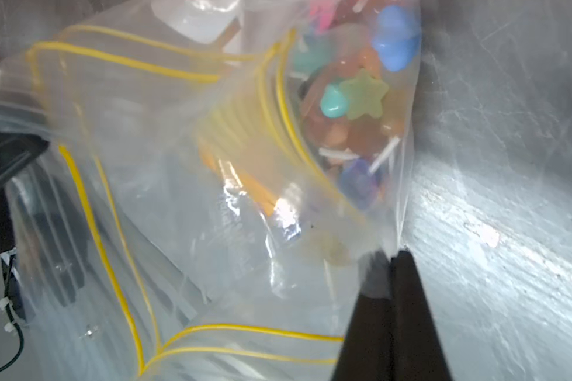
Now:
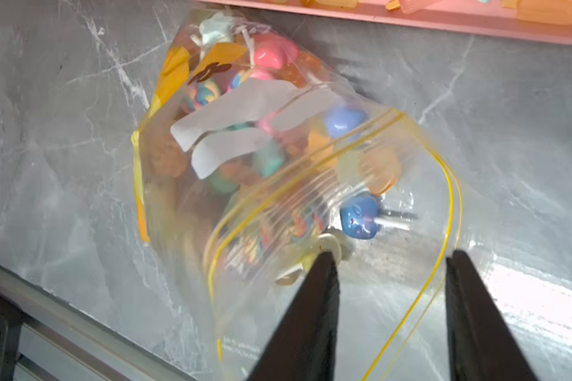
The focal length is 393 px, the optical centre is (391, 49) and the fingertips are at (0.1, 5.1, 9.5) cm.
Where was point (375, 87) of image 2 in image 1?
[538, 64]
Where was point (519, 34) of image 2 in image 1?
out of view
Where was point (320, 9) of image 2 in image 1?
out of view
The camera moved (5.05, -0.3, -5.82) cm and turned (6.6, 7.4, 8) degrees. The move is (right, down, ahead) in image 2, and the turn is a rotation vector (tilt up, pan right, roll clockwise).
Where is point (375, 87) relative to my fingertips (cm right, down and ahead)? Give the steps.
In image 1: (538, 64)
Lens distortion: small
Corrected for the turn = (538, 64) rotated by (-6.6, -7.4, -8) degrees = (487, 92)
Shift in x = 487 - 375 = 112 px
Pixels from centre = 487 - 391 = 96 px
Depth = (focal length × move right - pixels from centre × move ahead) / shift = (393 × 5.05 - 96 × (-5.82)) / 112 = (1984.65 - (-558.72)) / 112 = 2543.37 / 112 = 22.7 cm
Right of the camera = (x - centre x) × depth / focal length = (375 - 391) × 22.7 / 393 = -0.9 cm
Down from the camera = (y - centre y) × depth / focal length = (87 - 49) × 22.7 / 393 = 2.2 cm
From the fingertips = (right, down, depth) - fingertips = (-0.9, 2.2, 22.7) - (0.1, 5.1, 9.5) = (-1.0, -2.9, 13.2) cm
Would closing now pinch that exact spot? no
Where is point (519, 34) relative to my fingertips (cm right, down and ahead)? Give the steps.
In image 1: out of view, so can't triangulate
Estimated depth ≈ 18.4 cm
Right of the camera = (x - centre x) × depth / focal length = (519 - 391) × 18.4 / 393 = 6.0 cm
Down from the camera = (y - centre y) × depth / focal length = (34 - 49) × 18.4 / 393 = -0.7 cm
From the fingertips = (right, down, depth) - fingertips = (6.0, -0.7, 18.4) - (0.1, 5.1, 9.5) = (5.9, -5.8, 8.9) cm
Would closing now pinch that exact spot? no
